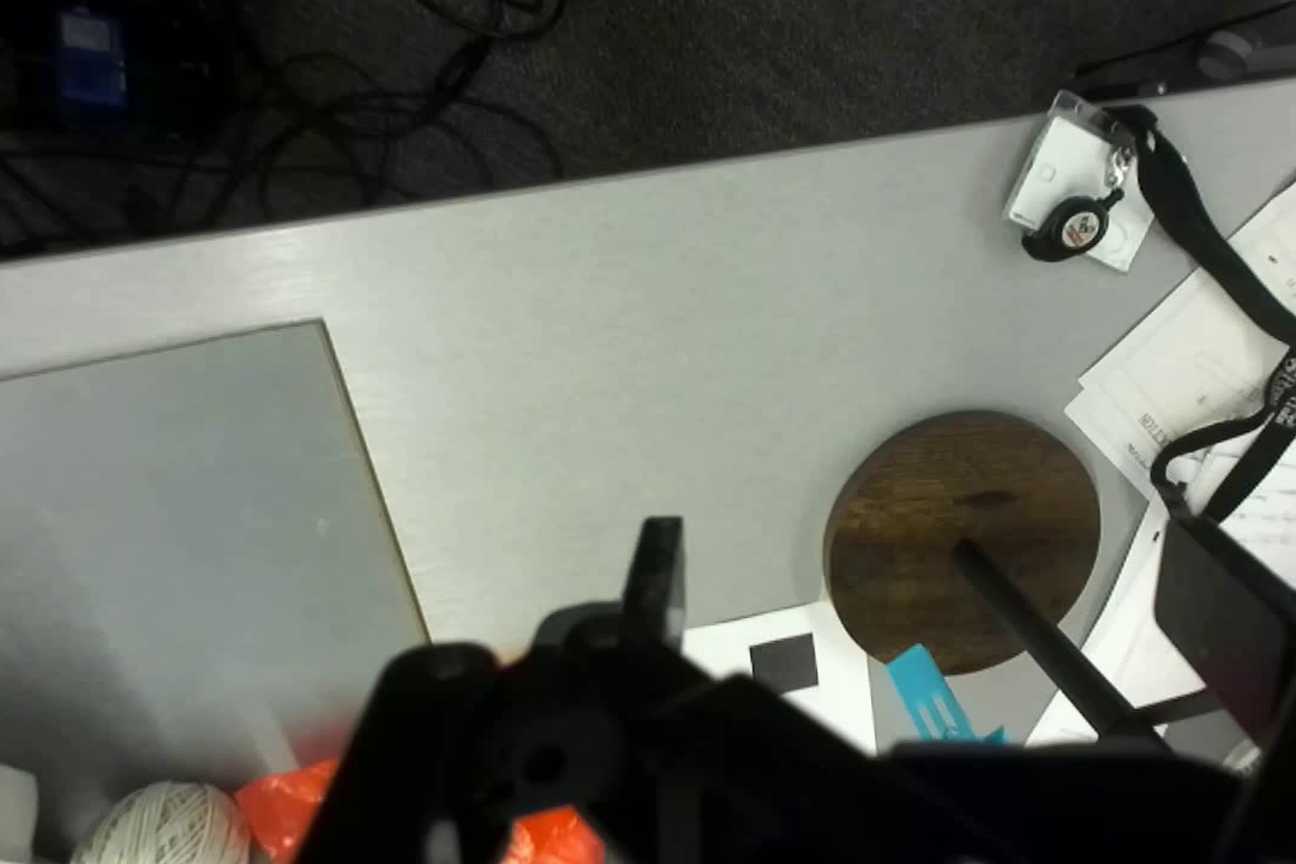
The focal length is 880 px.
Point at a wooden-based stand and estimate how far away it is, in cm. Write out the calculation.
Location: (935, 515)
Edges: (848, 633), (1071, 448)
Apparent span = √((1071 - 848)² + (633 - 448)²) = 290 px
Physical span ≈ 16.7 cm
Depth = focal length × physical span / apparent span = 880 × 16.7 / 290 = 50.7 cm
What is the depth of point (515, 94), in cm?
125.4
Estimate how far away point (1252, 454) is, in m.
0.53
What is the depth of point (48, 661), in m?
0.46
